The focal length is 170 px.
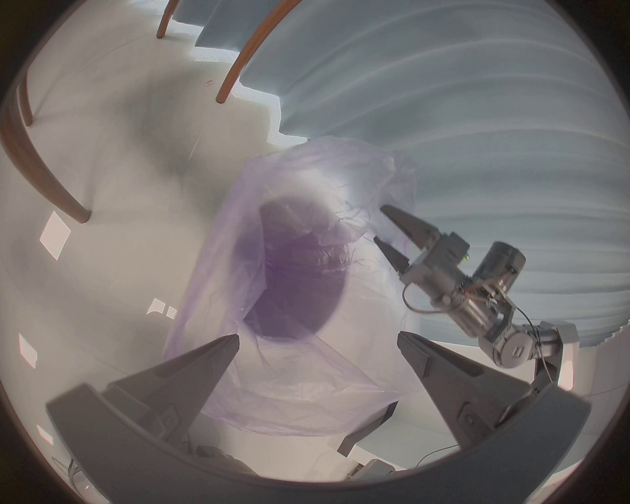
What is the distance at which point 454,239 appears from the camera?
0.163m

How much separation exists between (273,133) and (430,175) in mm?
505

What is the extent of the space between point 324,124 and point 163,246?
525mm

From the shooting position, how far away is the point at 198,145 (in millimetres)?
311

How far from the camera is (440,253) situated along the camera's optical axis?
0.164 meters

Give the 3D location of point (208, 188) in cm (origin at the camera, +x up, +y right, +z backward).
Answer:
(14.9, -24.6, -34.2)

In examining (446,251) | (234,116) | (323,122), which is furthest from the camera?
(323,122)

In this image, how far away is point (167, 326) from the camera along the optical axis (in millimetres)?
275

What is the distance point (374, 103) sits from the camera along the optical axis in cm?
33.7

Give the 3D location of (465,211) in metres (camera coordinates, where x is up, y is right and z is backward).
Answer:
(0.147, 0.547, -0.478)

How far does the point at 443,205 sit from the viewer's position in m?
0.418

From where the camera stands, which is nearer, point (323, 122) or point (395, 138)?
point (395, 138)

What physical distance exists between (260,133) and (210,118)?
15.0 cm

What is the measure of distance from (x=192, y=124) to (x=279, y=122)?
0.277 metres

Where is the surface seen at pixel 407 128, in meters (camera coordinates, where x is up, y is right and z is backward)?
(0.302, 0.227, -0.324)

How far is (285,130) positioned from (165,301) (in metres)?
0.540

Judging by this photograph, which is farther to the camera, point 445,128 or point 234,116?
point 234,116

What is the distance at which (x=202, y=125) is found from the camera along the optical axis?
0.309m

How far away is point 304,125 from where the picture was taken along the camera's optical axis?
0.426 metres

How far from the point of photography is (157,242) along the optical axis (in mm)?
269

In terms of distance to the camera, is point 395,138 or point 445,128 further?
point 395,138

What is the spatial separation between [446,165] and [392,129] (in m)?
0.207

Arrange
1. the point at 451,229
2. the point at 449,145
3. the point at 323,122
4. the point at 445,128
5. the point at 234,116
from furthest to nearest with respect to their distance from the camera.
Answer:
1. the point at 451,229
2. the point at 323,122
3. the point at 234,116
4. the point at 449,145
5. the point at 445,128
